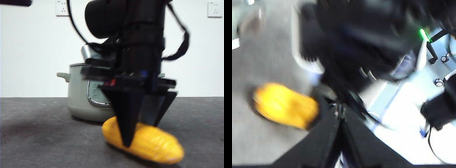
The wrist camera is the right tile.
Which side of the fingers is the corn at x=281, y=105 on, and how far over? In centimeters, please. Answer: Just about 7.2 centimeters to the left.
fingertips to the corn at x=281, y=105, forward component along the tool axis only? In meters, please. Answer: 0.174 meters or so.
